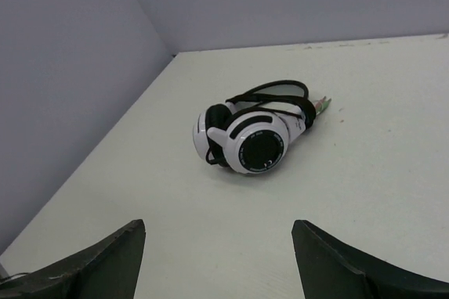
The distance from the camera to the black ear cushion at <219, 113> is 45.5 centimeters.
The breadth of the white-and-black headphones at <248, 139> is about 18.2 centimeters.
